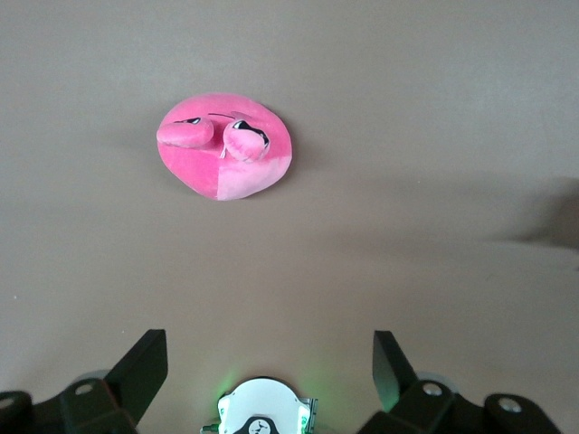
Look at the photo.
How far is the pink toy from me, looking through this camera in cm? Answer in JSON.

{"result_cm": 42.2}

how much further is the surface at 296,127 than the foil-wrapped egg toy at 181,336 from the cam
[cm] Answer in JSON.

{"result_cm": null}

Which is closer to where the photo was taken from, the surface at 46,415 or the surface at 282,62? Answer in JSON.

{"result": "surface at 46,415"}

